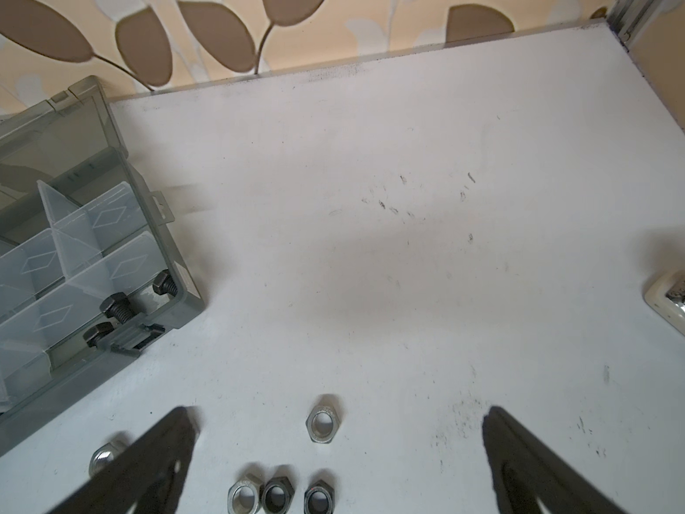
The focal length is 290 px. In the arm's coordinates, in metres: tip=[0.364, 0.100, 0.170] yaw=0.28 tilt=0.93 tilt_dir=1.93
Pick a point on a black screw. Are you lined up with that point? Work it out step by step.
Black screw: at (115, 307)
Going straight down, the gripper lands at: (357, 420)
Gap right in the image ≈ -0.224 m
Gap up in the image ≈ 0.085 m
Image right, in the arm's axes = (cos(yaw), sin(yaw)) = (cos(0.28), sin(0.28)) = (0.961, 0.276)
Image up, in the arm's axes = (-sin(yaw), cos(yaw)) = (-0.276, 0.961)
Move = gap right × image right + gap up × image up = -0.224 × (0.961, 0.276) + 0.085 × (-0.276, 0.961) = (-0.239, 0.020) m
New position = tip + move = (0.364, 0.100) + (-0.239, 0.020) = (0.125, 0.120) m
Distance to move = √((-0.239)² + 0.020²) = 0.240 m
Lined up (within 0.02 m)? 0.240 ≥ 0.02, so no
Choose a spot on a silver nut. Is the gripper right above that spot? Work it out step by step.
Silver nut: at (244, 494)
Going straight down, the gripper lands at: (357, 420)
Gap right in the image ≈ -0.087 m
Gap up in the image ≈ -0.048 m
Image right, in the arm's axes = (cos(yaw), sin(yaw)) = (cos(0.28), sin(0.28)) = (0.961, 0.276)
Image up, in the arm's axes = (-sin(yaw), cos(yaw)) = (-0.276, 0.961)
Move = gap right × image right + gap up × image up = -0.087 × (0.961, 0.276) + (-0.048) × (-0.276, 0.961) = (-0.070, -0.070) m
New position = tip + move = (0.364, 0.100) + (-0.070, -0.070) = (0.294, 0.030) m
Distance to move = √((-0.070)² + (-0.070)²) = 0.099 m
Lined up (within 0.02 m)? 0.099 ≥ 0.02, so no
